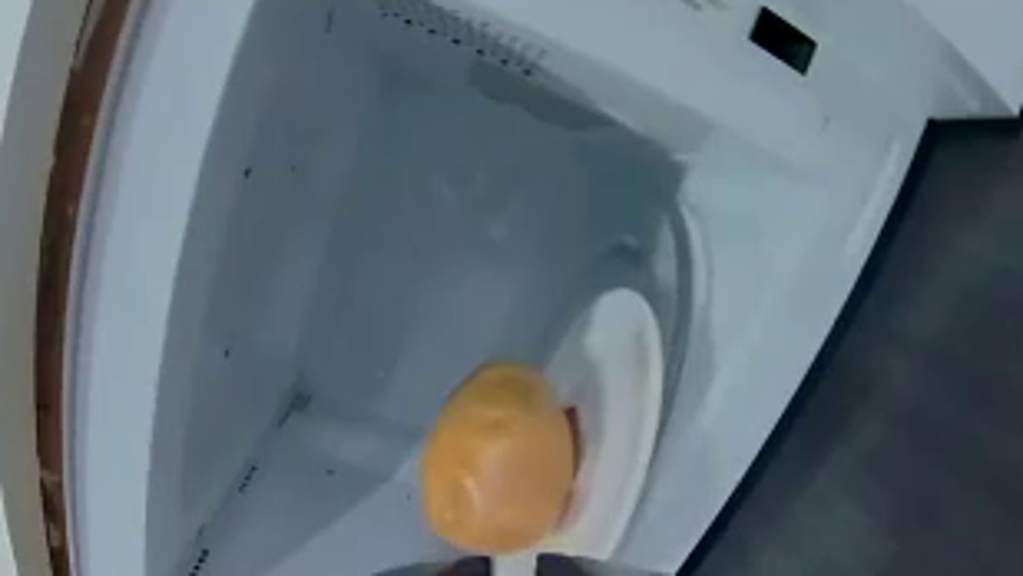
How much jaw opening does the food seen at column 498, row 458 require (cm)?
6.5 cm

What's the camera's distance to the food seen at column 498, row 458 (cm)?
19.1 cm

